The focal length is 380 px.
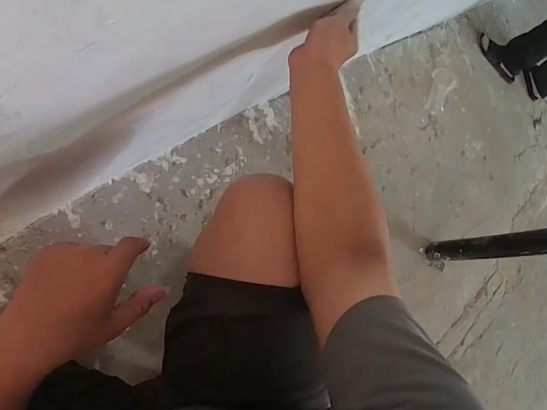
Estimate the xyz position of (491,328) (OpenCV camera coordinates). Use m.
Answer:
(0.811, 0.431, 1.153)

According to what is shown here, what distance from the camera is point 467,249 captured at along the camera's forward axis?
2.891 feet

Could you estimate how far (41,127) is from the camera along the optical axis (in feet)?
0.94

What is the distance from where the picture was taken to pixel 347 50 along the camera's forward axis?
43.1 centimetres

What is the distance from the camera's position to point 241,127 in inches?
33.36

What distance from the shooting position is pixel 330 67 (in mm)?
402

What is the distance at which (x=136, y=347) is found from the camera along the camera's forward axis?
68.5cm

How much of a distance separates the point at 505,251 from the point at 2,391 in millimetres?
1150

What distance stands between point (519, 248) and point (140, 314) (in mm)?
1121

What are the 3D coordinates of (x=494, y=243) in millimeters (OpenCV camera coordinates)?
(605, 99, 893)

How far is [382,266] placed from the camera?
351 mm

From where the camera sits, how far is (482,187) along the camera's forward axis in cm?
121.5

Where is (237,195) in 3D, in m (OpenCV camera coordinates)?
(-0.038, -0.010, 0.404)

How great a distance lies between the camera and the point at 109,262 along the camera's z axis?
263mm
